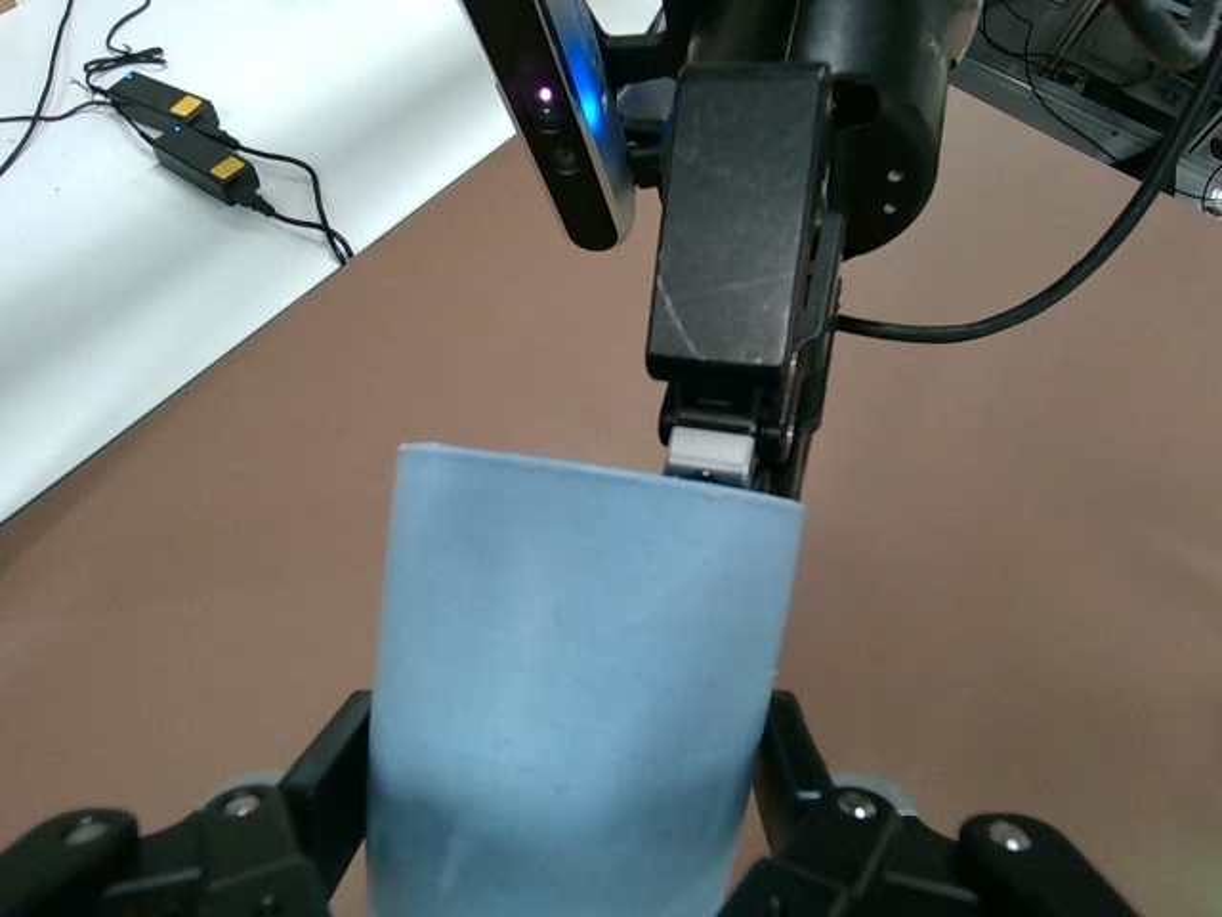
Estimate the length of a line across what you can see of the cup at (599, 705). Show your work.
True size ≈ 6.6 cm
Edges: (375, 676), (760, 727)
Apparent size = √((760 - 375)² + (727 - 676)²) = 388 px
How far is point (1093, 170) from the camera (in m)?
0.955
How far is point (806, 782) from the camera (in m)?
0.119
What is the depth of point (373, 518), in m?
0.621
